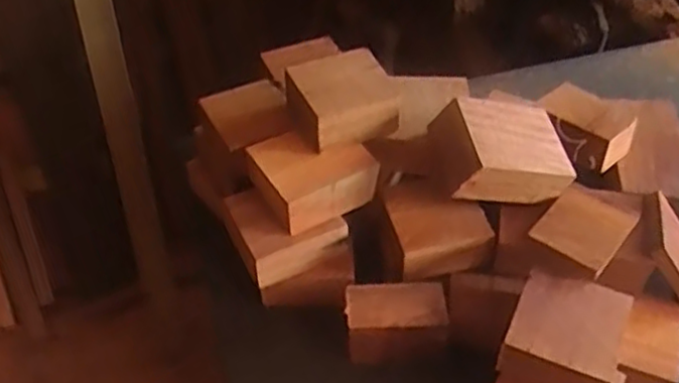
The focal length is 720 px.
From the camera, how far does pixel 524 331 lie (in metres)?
0.371

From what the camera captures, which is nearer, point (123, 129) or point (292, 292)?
point (292, 292)

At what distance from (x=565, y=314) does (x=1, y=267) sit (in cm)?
136.5

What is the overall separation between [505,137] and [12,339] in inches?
51.01

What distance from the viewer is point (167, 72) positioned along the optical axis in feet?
4.353

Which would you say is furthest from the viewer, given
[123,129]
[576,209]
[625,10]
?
[123,129]

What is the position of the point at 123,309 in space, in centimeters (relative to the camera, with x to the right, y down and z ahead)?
(-42.7, 23.4, 142.0)

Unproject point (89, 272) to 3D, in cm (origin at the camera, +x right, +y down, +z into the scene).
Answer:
(-50.8, 16.5, 145.8)

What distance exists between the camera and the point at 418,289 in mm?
405

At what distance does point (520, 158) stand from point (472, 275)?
0.076 metres

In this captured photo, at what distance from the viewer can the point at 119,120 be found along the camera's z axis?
4.148 feet

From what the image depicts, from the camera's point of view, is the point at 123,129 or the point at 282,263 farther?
the point at 123,129

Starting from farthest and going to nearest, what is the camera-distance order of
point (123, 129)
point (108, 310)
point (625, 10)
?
point (108, 310), point (123, 129), point (625, 10)

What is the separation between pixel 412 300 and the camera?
0.401m

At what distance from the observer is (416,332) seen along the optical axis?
0.396 m

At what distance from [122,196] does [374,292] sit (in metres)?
1.067

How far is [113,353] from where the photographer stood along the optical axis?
54.26 inches

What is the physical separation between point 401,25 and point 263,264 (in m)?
0.901

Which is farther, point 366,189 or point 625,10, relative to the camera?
point 625,10

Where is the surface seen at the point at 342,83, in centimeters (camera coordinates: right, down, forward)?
(0.2, -6.5, 43.1)

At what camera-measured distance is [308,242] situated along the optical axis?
419mm

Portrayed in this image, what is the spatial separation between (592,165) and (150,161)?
1.026 metres

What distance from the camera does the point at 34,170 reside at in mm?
1339
